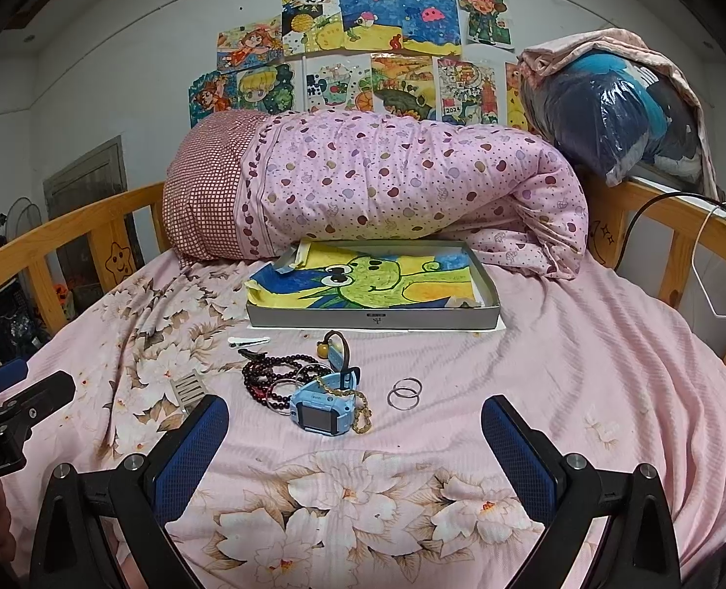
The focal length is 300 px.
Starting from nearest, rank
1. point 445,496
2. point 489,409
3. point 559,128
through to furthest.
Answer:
point 489,409, point 445,496, point 559,128

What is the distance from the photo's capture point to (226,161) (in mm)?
542

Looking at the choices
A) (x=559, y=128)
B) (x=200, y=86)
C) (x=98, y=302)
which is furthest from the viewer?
(x=200, y=86)

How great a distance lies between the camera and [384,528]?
156 millimetres

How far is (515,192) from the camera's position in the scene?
0.475m

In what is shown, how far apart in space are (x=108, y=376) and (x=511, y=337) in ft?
1.647

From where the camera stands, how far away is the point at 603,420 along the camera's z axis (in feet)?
0.644

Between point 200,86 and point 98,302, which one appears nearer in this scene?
point 98,302

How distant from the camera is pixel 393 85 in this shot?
0.987m

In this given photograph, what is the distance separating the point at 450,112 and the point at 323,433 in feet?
4.067

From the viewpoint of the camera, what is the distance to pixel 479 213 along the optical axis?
0.540 metres

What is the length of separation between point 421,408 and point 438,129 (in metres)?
0.524

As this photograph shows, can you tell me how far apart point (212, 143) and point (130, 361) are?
51.8cm

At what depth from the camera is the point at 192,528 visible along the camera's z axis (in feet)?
0.461

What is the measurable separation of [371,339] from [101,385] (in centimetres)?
35.6

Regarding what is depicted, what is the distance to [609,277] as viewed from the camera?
400mm

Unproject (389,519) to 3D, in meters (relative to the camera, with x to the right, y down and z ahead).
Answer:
(0.019, 0.152, 0.162)

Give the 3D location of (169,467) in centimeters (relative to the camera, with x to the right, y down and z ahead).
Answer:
(-5.2, 4.6, 5.9)

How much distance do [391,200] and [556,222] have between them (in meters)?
0.294

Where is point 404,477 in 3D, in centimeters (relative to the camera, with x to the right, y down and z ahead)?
(3.0, 13.0, 18.6)

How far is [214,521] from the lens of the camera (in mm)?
151

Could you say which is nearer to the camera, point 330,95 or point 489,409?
point 489,409

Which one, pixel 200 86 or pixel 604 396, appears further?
pixel 200 86
